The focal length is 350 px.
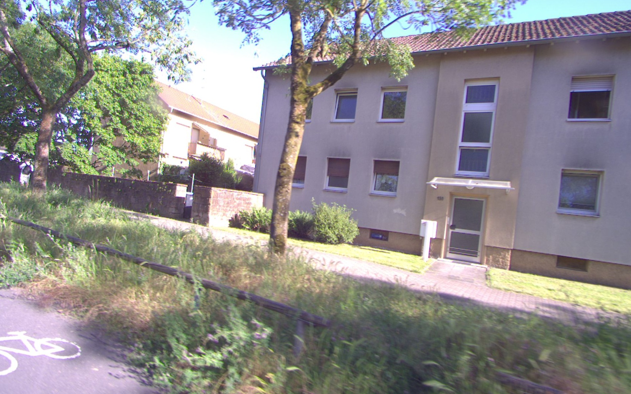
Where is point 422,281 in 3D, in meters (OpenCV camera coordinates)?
(2.44, 1.86, 7.99)

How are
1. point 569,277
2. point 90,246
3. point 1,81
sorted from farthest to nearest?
point 1,81 > point 569,277 > point 90,246

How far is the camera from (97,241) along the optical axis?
6298mm

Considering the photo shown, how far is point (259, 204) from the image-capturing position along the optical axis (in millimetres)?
15425

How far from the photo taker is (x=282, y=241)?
5723 mm

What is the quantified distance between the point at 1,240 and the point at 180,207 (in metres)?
8.12

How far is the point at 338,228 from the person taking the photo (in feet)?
38.2

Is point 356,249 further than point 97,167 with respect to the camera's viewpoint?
No

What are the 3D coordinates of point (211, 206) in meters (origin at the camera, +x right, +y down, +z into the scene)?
(-3.83, 0.35, 12.80)

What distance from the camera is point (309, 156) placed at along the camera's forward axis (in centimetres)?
1501

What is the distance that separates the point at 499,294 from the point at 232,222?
9.75 m

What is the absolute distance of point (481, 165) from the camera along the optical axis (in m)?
12.0

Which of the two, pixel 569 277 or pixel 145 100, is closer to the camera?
pixel 569 277

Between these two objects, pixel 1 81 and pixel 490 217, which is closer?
pixel 490 217

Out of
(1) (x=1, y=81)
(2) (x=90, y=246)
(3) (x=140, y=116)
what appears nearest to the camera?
(2) (x=90, y=246)

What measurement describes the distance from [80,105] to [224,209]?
45.0 feet

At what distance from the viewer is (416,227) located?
506 inches

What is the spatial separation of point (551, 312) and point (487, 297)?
42.3 inches

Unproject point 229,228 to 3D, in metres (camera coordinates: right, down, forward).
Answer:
(-3.26, 1.17, 13.20)

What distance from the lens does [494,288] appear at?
26.3 feet

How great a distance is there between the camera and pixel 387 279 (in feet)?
25.0

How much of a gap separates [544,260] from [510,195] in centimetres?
220

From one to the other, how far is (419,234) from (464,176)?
8.06ft
